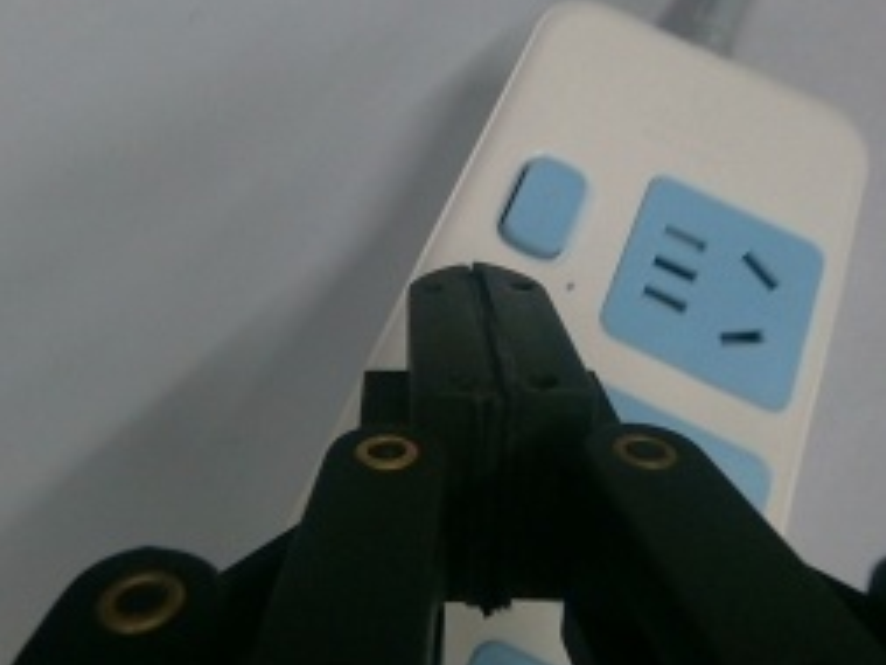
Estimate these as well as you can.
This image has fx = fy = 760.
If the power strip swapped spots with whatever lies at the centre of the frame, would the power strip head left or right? left
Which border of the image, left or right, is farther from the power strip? left
